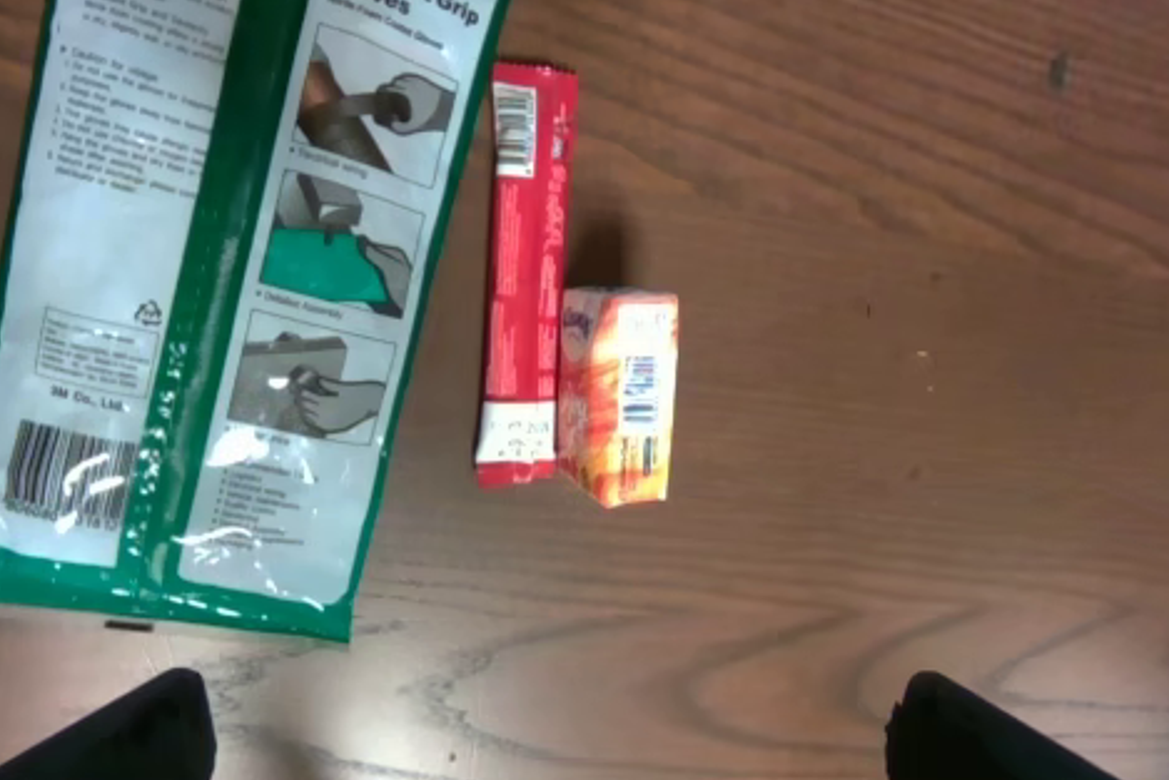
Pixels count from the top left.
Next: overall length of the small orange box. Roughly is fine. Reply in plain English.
End to end, the small orange box spans about 8 centimetres.
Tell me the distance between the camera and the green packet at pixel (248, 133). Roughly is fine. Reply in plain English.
As far as I can tell, the green packet at pixel (248, 133) is 26 centimetres from the camera.
